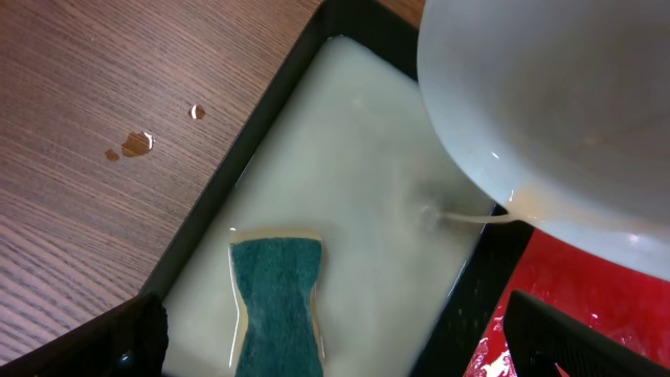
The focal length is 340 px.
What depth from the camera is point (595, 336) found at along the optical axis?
6.7 centimetres

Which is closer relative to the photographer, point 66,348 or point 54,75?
point 66,348

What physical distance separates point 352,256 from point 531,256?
14.0 cm

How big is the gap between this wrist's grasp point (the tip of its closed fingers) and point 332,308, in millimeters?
143

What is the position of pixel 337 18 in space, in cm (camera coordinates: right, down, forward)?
(0.1, -11.2, 22.1)

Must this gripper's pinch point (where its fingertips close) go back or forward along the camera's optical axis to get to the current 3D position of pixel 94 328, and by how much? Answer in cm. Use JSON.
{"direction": "back", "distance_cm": 2.4}

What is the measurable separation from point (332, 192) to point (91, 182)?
0.499 ft

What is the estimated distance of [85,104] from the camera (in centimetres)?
21.2

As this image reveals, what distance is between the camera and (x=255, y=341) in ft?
0.642

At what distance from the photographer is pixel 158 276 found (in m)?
0.185

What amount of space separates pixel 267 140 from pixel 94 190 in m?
0.111

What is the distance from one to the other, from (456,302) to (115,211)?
0.764ft

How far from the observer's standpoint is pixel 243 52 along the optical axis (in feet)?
0.757

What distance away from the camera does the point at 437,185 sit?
0.810 feet

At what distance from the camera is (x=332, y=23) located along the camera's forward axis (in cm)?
22.5

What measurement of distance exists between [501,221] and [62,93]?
30.2 centimetres

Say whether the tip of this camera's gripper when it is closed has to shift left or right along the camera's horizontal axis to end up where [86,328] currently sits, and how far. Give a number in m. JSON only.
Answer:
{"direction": "left", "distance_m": 0.052}

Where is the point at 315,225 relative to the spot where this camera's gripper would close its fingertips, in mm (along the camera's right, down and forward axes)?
(-13, -9, 136)

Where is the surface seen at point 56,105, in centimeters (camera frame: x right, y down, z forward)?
(-17.4, -5.2, 20.9)

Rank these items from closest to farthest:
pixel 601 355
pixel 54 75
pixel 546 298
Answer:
pixel 601 355
pixel 54 75
pixel 546 298

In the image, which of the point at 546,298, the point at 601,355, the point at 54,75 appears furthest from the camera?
the point at 546,298

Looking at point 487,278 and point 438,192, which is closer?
point 487,278

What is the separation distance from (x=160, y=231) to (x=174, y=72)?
0.104m

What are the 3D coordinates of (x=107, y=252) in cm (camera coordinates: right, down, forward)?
(-14.2, 4.0, 21.0)

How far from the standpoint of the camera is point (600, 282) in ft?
0.875

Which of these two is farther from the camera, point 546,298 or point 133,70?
point 546,298

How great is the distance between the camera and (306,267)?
0.201 m
